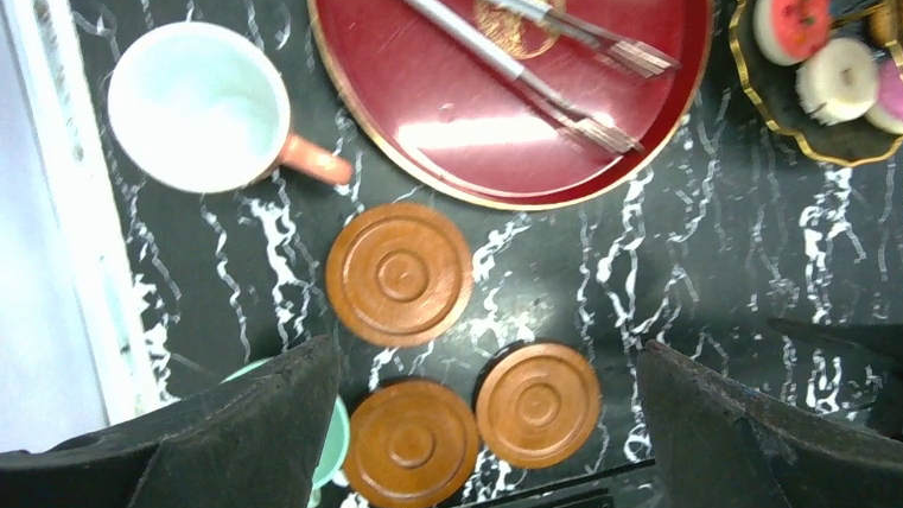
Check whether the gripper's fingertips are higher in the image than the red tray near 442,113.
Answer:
No.
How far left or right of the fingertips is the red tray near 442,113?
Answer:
The lateral offset of the red tray near 442,113 from the gripper fingertips is 3.6 cm to the left.
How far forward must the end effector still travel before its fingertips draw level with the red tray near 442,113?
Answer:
The axial distance from the jaws to the red tray near 442,113 is 26.1 cm.
